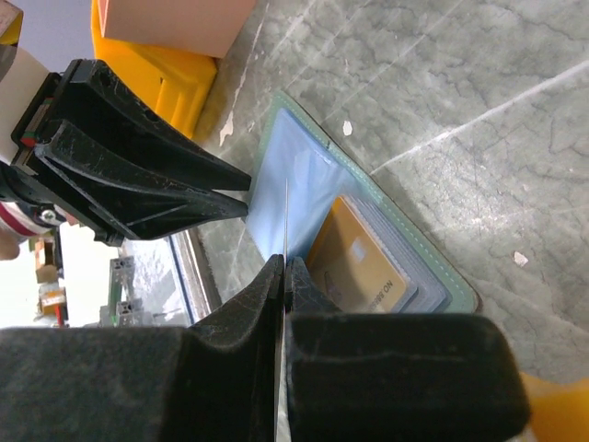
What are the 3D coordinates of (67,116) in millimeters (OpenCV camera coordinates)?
(-129, -56, 198)

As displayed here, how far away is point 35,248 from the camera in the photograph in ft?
9.14

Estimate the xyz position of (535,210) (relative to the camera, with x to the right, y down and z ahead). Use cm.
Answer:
(7.2, -0.2, 11.1)

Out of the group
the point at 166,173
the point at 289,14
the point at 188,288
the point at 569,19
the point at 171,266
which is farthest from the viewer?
the point at 171,266

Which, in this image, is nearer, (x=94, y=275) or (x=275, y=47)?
(x=275, y=47)

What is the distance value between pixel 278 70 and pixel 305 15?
0.124 feet

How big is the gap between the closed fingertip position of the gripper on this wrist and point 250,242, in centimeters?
13.3

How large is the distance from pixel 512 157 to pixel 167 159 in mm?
206

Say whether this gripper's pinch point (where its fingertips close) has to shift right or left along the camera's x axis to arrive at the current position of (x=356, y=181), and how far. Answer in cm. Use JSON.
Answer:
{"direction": "right", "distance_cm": 2.9}

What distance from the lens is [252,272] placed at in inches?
10.94

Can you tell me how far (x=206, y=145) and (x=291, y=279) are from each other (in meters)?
0.26

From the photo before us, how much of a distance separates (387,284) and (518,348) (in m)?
0.05

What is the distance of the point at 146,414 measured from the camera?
2.9 centimetres

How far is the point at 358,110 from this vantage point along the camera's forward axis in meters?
0.17

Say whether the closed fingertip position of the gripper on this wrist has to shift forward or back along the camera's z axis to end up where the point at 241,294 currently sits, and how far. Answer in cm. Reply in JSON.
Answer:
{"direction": "back", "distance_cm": 4.7}

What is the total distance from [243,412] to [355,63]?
0.518 feet

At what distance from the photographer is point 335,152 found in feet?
0.60

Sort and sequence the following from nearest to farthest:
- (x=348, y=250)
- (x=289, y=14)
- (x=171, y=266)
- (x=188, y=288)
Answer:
1. (x=348, y=250)
2. (x=289, y=14)
3. (x=188, y=288)
4. (x=171, y=266)

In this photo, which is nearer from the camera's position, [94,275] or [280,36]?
[280,36]

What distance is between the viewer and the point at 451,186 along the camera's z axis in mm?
134

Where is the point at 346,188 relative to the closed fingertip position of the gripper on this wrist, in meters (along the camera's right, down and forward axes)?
(0.025, -0.031, 0.025)

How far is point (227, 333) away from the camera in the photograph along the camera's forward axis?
0.129 feet

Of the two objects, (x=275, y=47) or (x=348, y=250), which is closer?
(x=348, y=250)

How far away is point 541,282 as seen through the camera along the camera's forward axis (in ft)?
0.36

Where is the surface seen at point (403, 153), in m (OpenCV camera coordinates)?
(0.043, -0.027, 0.152)

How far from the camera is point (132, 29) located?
24.4cm

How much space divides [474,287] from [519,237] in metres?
0.03
